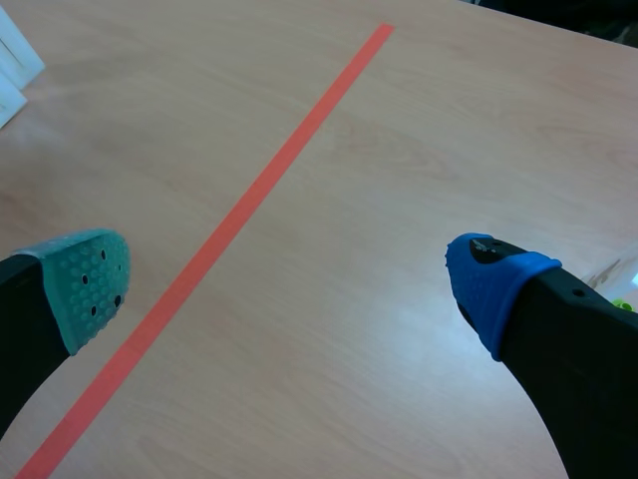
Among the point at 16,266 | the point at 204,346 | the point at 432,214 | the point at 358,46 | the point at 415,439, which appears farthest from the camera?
the point at 358,46

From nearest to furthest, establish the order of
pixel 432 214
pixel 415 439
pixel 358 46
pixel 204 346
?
pixel 415 439
pixel 204 346
pixel 432 214
pixel 358 46

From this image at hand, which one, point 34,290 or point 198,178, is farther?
point 198,178

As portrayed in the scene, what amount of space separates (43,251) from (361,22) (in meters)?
0.536

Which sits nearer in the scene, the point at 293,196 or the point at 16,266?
the point at 16,266

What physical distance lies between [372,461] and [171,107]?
1.357 ft

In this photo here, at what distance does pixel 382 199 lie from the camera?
0.379m

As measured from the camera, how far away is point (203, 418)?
29.0 cm

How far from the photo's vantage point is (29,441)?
28.6cm

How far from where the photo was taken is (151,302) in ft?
1.102

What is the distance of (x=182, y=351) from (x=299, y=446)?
4.68 inches

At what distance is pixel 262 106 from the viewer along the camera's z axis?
0.447m

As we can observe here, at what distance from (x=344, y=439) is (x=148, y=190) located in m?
0.296

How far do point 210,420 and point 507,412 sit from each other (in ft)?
0.724

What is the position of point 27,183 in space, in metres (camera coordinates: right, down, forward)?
(-0.310, -0.056, 0.400)

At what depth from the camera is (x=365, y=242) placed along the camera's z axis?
35.7cm

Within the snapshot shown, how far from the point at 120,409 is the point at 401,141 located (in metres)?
0.353

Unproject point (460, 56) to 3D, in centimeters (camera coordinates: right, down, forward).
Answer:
(16.6, -22.3, 47.6)

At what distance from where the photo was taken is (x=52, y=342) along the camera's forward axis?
90mm

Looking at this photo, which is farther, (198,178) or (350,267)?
(198,178)

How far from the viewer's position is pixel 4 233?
0.371m

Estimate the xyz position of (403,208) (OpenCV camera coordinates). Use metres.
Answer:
(0.074, -0.028, 0.373)

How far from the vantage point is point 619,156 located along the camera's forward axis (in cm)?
39.4
